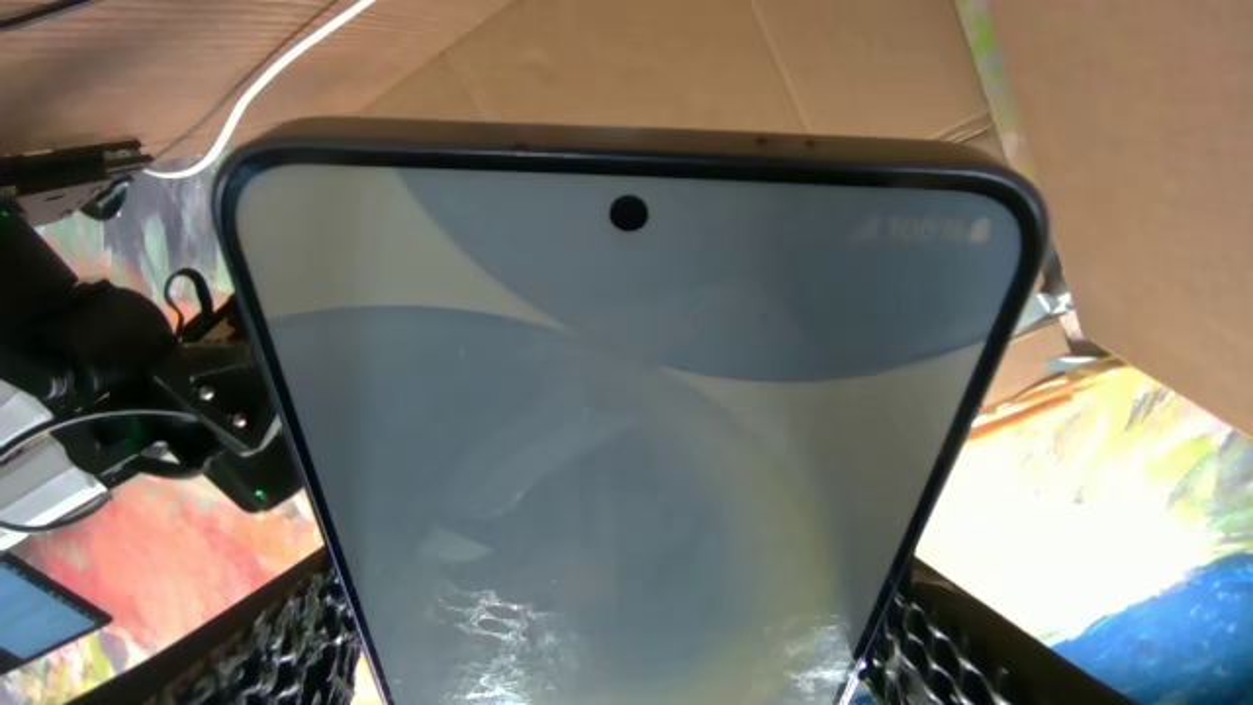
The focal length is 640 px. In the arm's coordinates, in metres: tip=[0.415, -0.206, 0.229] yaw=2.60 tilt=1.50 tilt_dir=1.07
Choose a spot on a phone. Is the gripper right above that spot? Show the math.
Phone: pixel (633, 341)
Where the gripper would land: (622, 578)
Offset right in the image ≈ 0.023 m
Offset up in the image ≈ 0.015 m
Image right, in the arm's axes = (cos(yaw), sin(yaw)) = (cos(2.60), sin(2.60)) = (-0.857, 0.516)
Image up, in the arm's axes = (-sin(yaw), cos(yaw)) = (-0.516, -0.857)
Move = offset right × image right + offset up × image up = 0.023 × (-0.857, 0.516) + 0.015 × (-0.516, -0.857) = (-0.027, -0.001) m
Target = tip + move = (0.415, -0.206) + (-0.027, -0.001) = (0.388, -0.207) m
Length of the move = √((-0.027)² + (-0.001)²) = 0.027 m
Lined up (within 0.02 m)? 0.027 ≥ 0.02, so no
